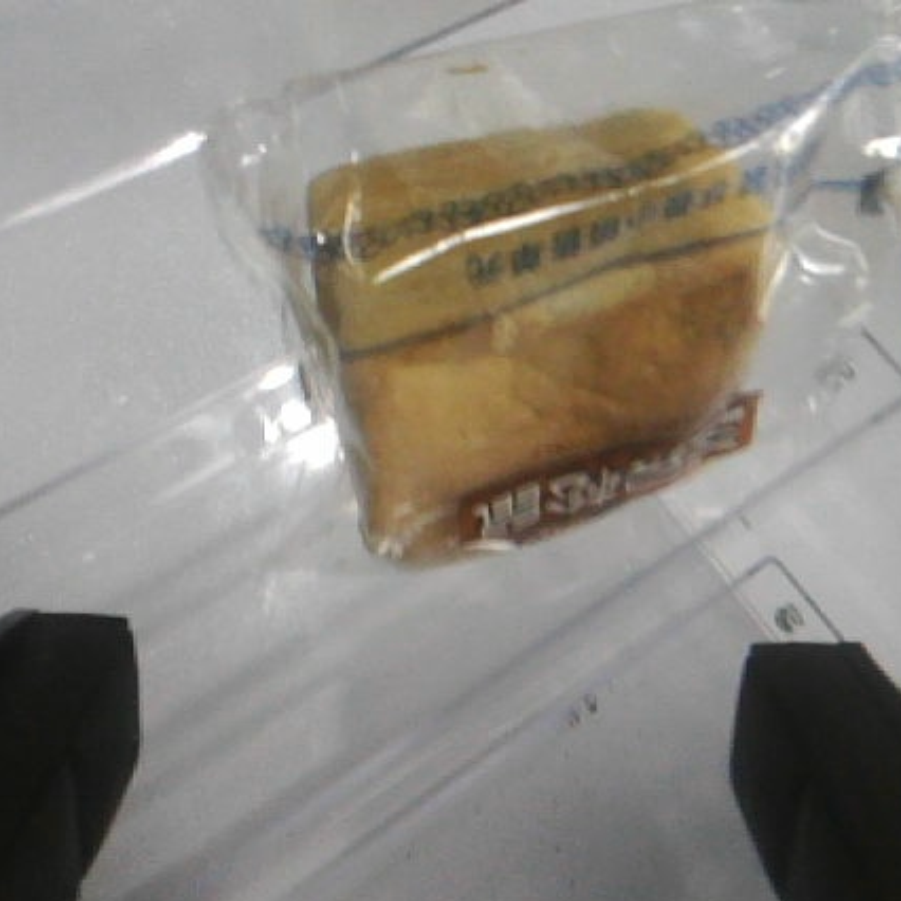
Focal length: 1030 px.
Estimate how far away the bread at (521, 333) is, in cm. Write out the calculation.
Actual size ~ 7.4 cm
Edges: (339, 370), (763, 286)
Apparent size = sqrt((763 - 339)**2 + (370 - 286)**2) = 432 px
Depth = focal length * actual size / apparent size = 1030 * 7.4 / 432 = 17.6 cm
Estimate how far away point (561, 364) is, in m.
0.174
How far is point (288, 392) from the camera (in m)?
0.354
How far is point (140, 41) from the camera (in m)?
0.418
